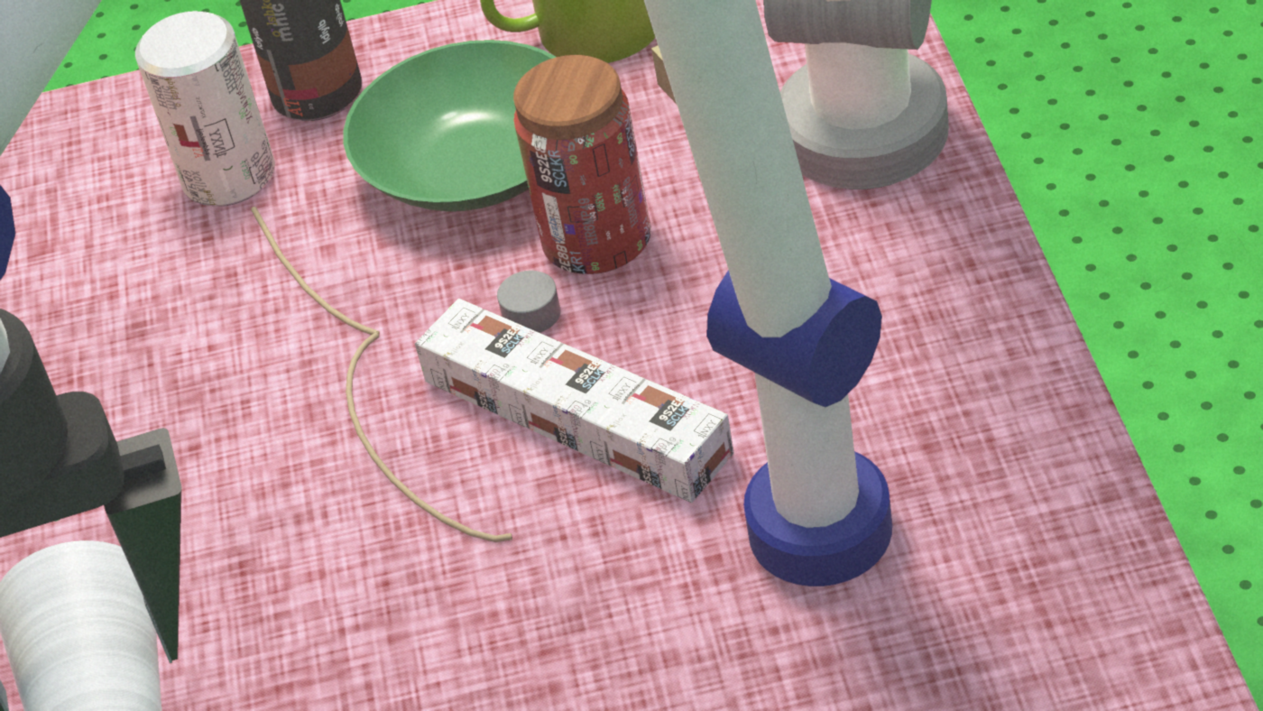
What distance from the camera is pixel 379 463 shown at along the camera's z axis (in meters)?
1.518

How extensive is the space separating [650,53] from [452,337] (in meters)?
0.323

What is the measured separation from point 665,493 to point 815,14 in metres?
0.314

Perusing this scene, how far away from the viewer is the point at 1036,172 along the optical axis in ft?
9.293

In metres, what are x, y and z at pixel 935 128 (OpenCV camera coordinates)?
(0.197, -0.147, 1.622)

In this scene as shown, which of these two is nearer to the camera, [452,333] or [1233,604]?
[452,333]

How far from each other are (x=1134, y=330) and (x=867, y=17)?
1183 mm

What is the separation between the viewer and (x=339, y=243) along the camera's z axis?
166.7 cm

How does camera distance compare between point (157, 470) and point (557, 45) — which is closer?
point (157, 470)

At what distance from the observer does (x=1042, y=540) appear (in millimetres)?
1413

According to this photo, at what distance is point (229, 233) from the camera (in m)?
1.689

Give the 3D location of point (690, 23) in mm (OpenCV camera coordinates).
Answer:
(26, -147, 1109)

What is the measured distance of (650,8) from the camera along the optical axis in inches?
43.95

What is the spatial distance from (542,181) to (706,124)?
15.94 inches

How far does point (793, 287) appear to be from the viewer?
1.256 metres

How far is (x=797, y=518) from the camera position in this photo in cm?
139.5

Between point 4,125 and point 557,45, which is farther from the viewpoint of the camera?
point 557,45
